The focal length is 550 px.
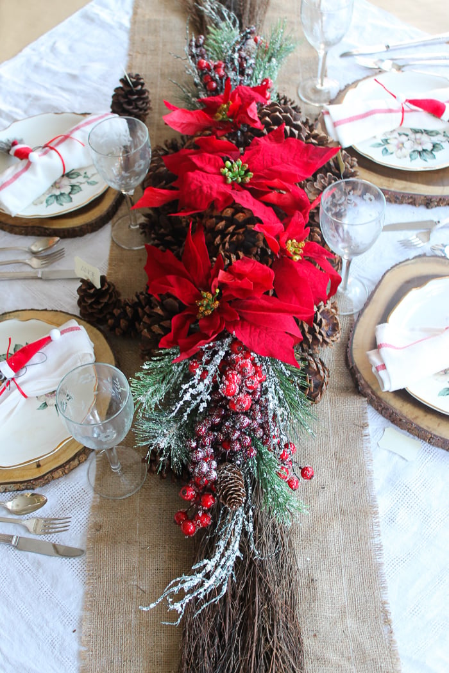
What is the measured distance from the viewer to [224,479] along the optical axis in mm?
621

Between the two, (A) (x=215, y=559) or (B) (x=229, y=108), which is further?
(B) (x=229, y=108)

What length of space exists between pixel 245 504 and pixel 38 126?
888mm

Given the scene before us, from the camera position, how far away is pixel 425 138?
104 centimetres

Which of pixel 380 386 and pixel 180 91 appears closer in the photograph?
pixel 380 386

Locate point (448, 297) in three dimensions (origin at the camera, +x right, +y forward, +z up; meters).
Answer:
(0.33, 0.82, 0.06)

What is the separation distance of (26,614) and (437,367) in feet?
1.94

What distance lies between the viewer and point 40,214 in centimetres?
99

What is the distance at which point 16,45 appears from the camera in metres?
1.42

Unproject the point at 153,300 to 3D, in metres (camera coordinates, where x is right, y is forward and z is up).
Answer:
(-0.10, 0.78, 0.05)

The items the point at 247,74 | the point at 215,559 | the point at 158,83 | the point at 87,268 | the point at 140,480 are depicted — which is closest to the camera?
the point at 215,559

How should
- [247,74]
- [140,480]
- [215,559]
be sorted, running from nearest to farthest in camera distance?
1. [215,559]
2. [140,480]
3. [247,74]

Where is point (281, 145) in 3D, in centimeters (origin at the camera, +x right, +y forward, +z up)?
(9, 83, 29)

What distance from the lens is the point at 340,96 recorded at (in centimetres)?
114

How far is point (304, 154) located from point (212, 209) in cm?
16

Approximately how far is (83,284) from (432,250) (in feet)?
1.88

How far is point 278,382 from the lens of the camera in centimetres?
71

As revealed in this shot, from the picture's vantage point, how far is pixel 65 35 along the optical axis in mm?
1372

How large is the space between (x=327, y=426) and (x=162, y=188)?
18.4 inches

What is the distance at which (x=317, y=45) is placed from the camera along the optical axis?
111cm

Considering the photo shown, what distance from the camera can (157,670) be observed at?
1.96 ft

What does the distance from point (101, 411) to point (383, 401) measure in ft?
1.24
